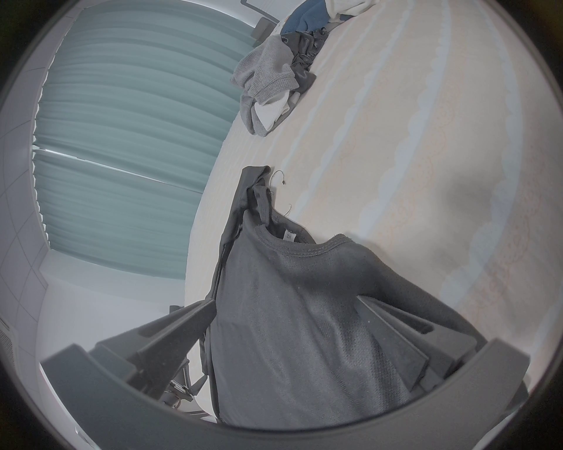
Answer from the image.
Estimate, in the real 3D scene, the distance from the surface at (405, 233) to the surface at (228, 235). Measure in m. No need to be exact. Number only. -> 0.27
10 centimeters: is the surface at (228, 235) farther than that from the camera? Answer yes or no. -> Yes
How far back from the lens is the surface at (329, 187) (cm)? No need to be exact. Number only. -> 14
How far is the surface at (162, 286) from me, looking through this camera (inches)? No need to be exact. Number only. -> 74
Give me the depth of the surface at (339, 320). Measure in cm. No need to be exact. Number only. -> 9
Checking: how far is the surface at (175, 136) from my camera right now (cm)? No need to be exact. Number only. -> 107
